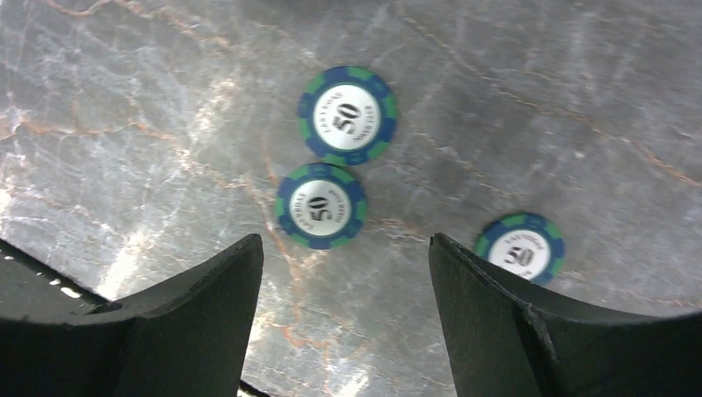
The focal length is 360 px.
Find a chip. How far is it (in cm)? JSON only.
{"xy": [347, 109], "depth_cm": 14.4}
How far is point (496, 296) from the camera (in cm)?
8.2
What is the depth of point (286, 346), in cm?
18.5
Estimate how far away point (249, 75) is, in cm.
14.5
